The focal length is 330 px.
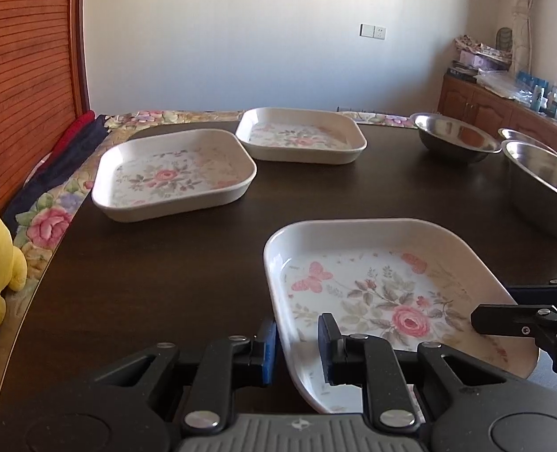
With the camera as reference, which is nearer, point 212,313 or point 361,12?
point 212,313

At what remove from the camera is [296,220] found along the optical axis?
0.253 metres

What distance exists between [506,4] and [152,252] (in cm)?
260.9

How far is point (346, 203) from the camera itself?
0.276 meters

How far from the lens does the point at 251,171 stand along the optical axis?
0.288 metres

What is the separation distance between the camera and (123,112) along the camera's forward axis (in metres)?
1.895

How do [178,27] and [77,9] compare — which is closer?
[77,9]

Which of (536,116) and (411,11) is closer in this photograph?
(536,116)

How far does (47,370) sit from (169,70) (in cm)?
203.4

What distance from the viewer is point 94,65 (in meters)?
1.683

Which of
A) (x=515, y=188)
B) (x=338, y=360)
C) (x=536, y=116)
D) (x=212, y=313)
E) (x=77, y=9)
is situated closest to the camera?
(x=338, y=360)

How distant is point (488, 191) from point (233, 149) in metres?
0.289

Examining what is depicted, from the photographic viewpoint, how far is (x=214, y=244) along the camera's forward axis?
0.743 ft

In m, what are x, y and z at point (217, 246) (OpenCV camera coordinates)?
(-0.042, 0.014, 0.225)

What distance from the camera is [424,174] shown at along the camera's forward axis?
0.335m

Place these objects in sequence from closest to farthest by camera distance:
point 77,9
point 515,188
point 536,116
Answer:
point 515,188, point 77,9, point 536,116

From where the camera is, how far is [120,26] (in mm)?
1577

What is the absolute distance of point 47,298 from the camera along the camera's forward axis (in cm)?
17.4

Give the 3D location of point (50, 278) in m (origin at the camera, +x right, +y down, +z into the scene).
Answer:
(-0.160, 0.034, 0.188)

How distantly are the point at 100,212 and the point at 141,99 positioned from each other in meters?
1.946

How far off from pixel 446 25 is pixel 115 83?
2.191 m

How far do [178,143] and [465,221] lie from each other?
0.308m

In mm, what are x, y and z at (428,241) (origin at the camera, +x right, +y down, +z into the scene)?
(101, 9, 207)
